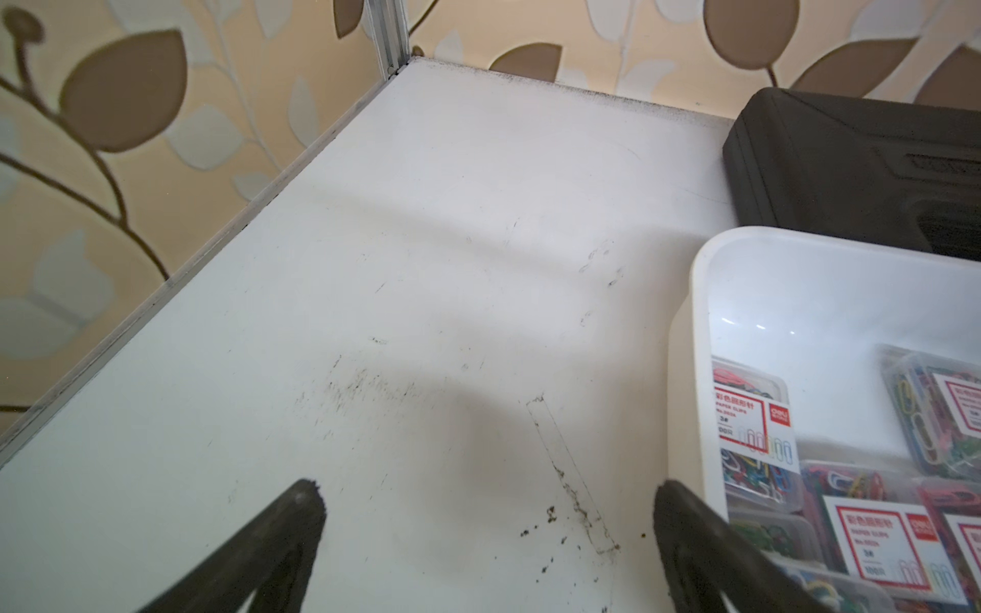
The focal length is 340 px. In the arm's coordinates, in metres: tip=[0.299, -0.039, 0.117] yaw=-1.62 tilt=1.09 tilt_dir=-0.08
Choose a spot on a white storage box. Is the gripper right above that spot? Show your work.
White storage box: at (795, 305)
Spot straight below the gripper: (479, 531)
Error right in the picture ≈ 0.203 m
Error up in the picture ≈ 0.113 m
Picture right, in the arm's axes = (cos(yaw), sin(yaw)) = (cos(-1.62), sin(-1.62)) = (-0.049, -0.999)
Picture up, in the arm's axes = (-sin(yaw), cos(yaw)) = (0.999, -0.049)
Move = error right × picture right + error up × picture up = 0.203 × (-0.049, -0.999) + 0.113 × (0.999, -0.049) = (0.103, -0.208) m
Goal = tip + move = (0.299, -0.039) + (0.103, -0.208) = (0.402, -0.247) m
Length of the move = √(0.103² + (-0.208)²) = 0.232 m
Lined up (within 0.02 m)? 0.232 ≥ 0.02, so no
